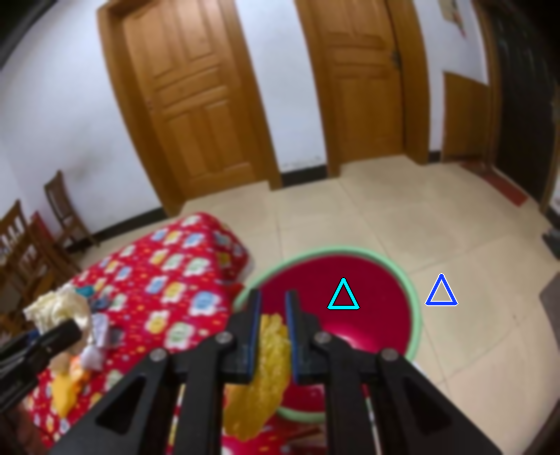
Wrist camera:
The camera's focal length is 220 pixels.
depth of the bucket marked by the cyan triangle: 0.35 m
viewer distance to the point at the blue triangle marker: 0.71 m
